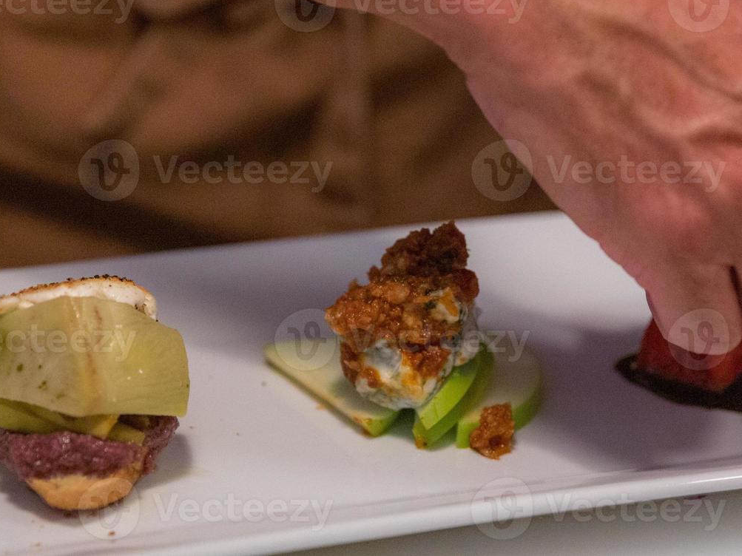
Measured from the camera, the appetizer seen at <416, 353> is 38.5 cm away.
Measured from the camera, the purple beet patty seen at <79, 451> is 34.8 cm away.
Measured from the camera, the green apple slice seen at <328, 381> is 40.1 cm away.
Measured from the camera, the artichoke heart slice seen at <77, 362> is 34.7 cm away.
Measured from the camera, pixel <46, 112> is 47.6 cm away.
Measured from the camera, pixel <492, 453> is 38.0 cm away.
